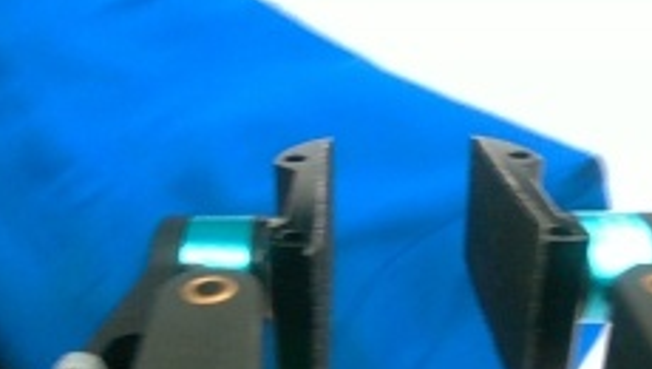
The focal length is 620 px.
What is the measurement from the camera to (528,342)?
0.09 m

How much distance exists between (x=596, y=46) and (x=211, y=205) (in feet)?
0.56

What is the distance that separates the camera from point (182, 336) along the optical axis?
0.206ft

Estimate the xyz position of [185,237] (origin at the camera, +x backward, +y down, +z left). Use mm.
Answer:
(-85, 7, 19)

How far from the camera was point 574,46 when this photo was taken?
0.26m

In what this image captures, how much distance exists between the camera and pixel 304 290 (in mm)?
82

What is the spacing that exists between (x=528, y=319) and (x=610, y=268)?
1.4 cm

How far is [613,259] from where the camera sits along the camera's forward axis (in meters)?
0.08

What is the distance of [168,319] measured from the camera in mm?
65

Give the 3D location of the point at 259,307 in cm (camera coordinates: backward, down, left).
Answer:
(-6.7, 1.3, 0.7)

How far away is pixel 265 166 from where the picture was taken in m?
0.25

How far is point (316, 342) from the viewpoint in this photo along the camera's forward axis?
0.282 ft

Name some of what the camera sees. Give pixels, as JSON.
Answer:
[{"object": "blue cloth", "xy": [92, 95]}]
